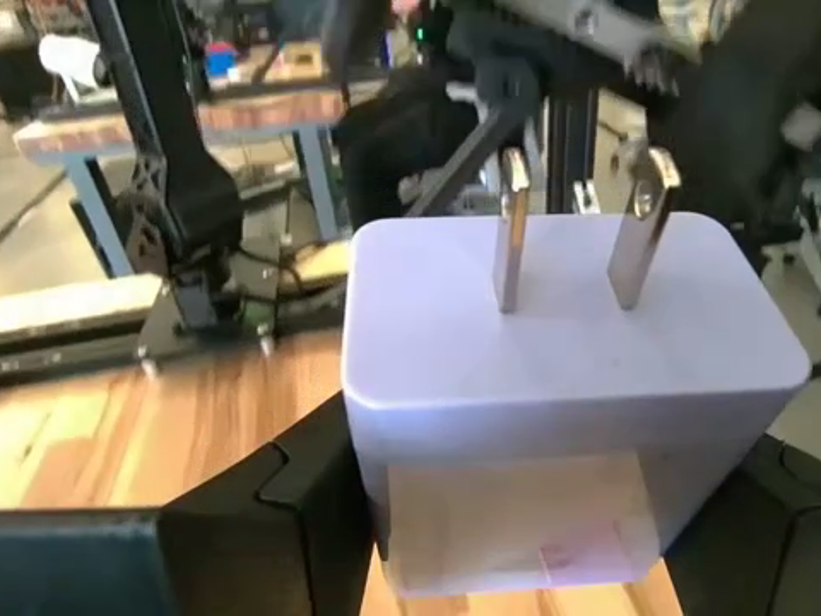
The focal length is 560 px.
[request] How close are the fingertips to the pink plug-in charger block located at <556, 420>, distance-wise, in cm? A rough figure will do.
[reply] 6
